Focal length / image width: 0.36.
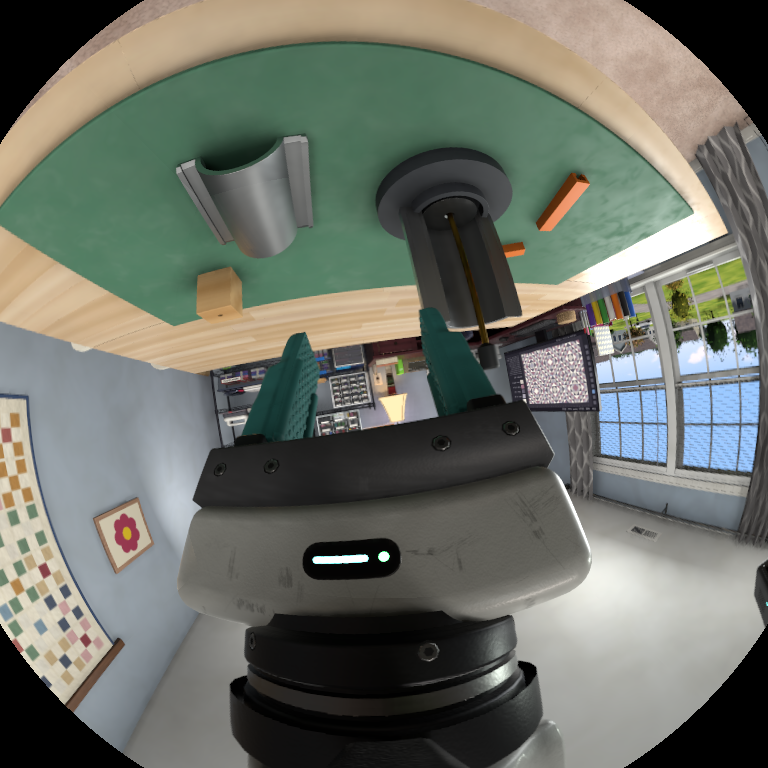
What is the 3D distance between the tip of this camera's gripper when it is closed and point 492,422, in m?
0.10

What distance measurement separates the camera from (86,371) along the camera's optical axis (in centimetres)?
82.7

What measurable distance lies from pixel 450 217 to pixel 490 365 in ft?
0.40

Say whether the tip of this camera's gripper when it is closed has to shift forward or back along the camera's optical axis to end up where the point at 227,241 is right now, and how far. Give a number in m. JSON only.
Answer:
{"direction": "forward", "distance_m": 0.037}

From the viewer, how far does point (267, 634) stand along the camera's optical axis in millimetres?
30

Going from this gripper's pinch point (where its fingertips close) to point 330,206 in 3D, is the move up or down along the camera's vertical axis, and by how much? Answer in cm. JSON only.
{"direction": "up", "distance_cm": 11.9}

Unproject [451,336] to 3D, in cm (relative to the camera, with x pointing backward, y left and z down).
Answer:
(-11.3, -2.9, -2.0)

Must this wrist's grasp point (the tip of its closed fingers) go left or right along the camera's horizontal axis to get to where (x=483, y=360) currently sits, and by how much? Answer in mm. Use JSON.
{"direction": "right", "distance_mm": 79}

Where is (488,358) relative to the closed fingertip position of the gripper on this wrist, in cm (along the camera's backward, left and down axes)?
(-2.7, -8.2, 0.6)

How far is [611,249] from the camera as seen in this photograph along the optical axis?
0.28m

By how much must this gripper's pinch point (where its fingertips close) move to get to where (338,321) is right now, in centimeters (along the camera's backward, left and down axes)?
(-39.6, 8.4, -10.5)

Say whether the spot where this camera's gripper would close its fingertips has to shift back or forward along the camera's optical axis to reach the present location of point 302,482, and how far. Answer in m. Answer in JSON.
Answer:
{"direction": "back", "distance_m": 0.092}

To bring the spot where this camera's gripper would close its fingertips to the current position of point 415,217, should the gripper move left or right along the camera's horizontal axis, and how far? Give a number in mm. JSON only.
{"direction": "right", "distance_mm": 35}

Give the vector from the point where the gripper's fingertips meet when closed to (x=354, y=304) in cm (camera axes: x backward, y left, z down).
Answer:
(-31.2, 4.2, -11.6)

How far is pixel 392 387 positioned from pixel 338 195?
100.47 inches

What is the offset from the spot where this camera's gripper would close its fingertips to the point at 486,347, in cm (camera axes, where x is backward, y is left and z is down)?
(-2.7, -8.1, -0.1)

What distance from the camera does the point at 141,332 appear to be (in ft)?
1.04

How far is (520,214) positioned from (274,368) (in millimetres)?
272

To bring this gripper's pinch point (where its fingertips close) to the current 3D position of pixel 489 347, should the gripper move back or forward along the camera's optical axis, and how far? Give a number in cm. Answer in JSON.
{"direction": "forward", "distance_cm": 2.6}

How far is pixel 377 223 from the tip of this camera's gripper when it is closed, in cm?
14.3
